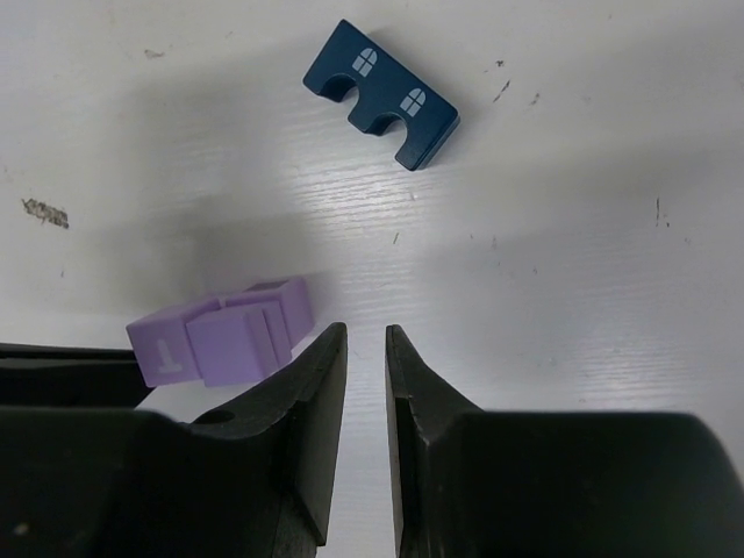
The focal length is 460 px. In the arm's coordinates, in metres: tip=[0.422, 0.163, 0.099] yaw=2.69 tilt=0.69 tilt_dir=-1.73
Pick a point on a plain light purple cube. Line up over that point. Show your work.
Plain light purple cube: pixel (291, 293)
Going straight down, the gripper lands at: (409, 279)
Error right in the picture ≈ -0.055 m
Error up in the picture ≈ -0.006 m
Picture right, in the arm's axes = (cos(yaw), sin(yaw)) = (cos(2.69), sin(2.69)) = (-0.900, 0.436)
Picture up, in the arm's axes = (-sin(yaw), cos(yaw)) = (-0.436, -0.900)
Move = error right × picture right + error up × picture up = -0.055 × (-0.900, 0.436) + (-0.006) × (-0.436, -0.900) = (0.052, -0.019) m
New position = tip + move = (0.422, 0.163) + (0.052, -0.019) = (0.474, 0.144) m
Distance to move = √(0.052² + (-0.019)²) = 0.055 m
Lined up to begin with (within 0.02 m)? 0.055 ≥ 0.02, so no
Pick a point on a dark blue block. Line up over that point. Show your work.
Dark blue block: pixel (350, 61)
Going straight down, the gripper lands at: (409, 279)
Error right in the picture ≈ -0.019 m
Error up in the picture ≈ 0.095 m
Picture right, in the arm's axes = (cos(yaw), sin(yaw)) = (cos(2.69), sin(2.69)) = (-0.900, 0.436)
Picture up, in the arm's axes = (-sin(yaw), cos(yaw)) = (-0.436, -0.900)
Move = error right × picture right + error up × picture up = -0.019 × (-0.900, 0.436) + 0.095 × (-0.436, -0.900) = (-0.024, -0.094) m
New position = tip + move = (0.422, 0.163) + (-0.024, -0.094) = (0.398, 0.069) m
Distance to move = √((-0.024)² + (-0.094)²) = 0.097 m
Lined up to begin with (within 0.02 m)? 0.097 ≥ 0.02, so no
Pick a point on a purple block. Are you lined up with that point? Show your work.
Purple block: pixel (230, 340)
Going straight down, the gripper lands at: (409, 279)
Error right in the picture ≈ -0.063 m
Error up in the picture ≈ -0.015 m
Picture right, in the arm's axes = (cos(yaw), sin(yaw)) = (cos(2.69), sin(2.69)) = (-0.900, 0.436)
Picture up, in the arm's axes = (-sin(yaw), cos(yaw)) = (-0.436, -0.900)
Move = error right × picture right + error up × picture up = -0.063 × (-0.900, 0.436) + (-0.015) × (-0.436, -0.900) = (0.063, -0.014) m
New position = tip + move = (0.422, 0.163) + (0.063, -0.014) = (0.485, 0.149) m
Distance to move = √(0.063² + (-0.014)²) = 0.065 m
Lined up (within 0.02 m)? 0.065 ≥ 0.02, so no
